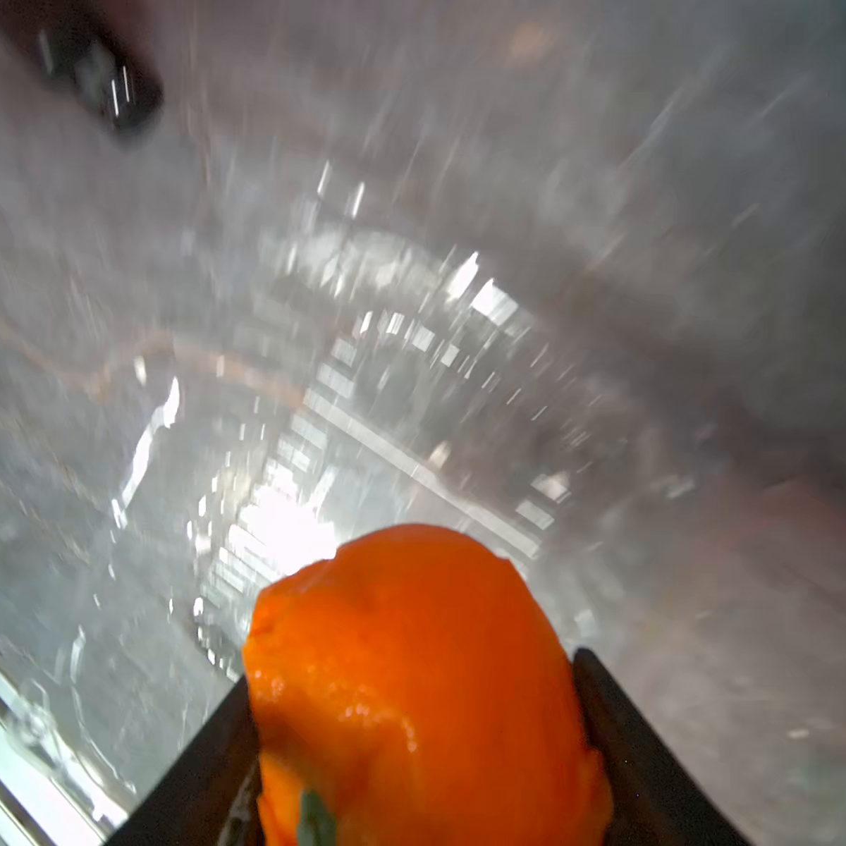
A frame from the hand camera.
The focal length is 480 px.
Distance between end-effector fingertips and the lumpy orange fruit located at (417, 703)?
about 1.4 inches

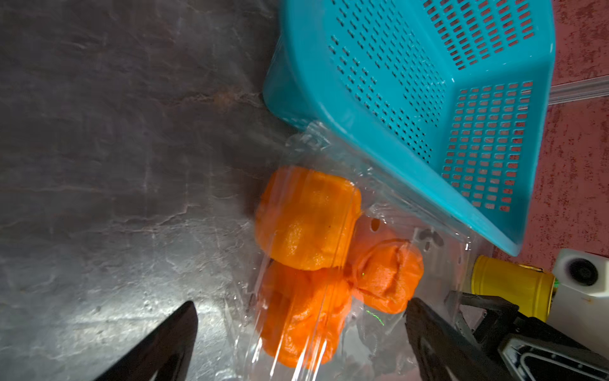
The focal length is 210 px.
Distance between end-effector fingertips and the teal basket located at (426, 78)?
about 12.5 inches

